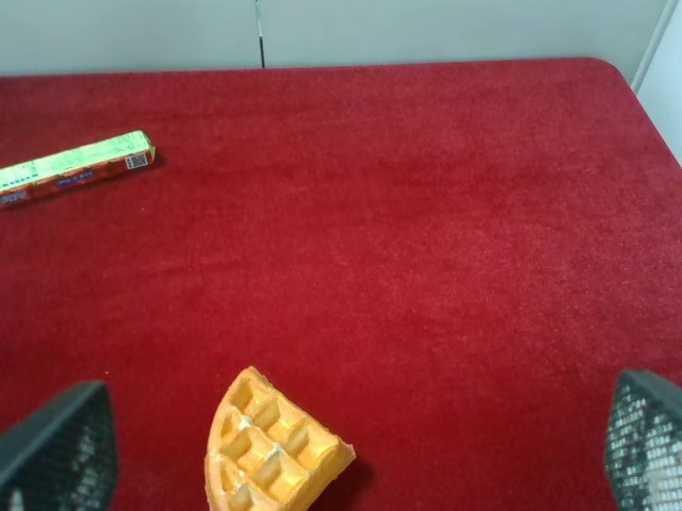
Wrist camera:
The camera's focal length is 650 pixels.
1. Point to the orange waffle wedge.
[272, 452]
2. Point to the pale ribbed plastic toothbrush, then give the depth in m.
Pale ribbed plastic toothbrush not visible
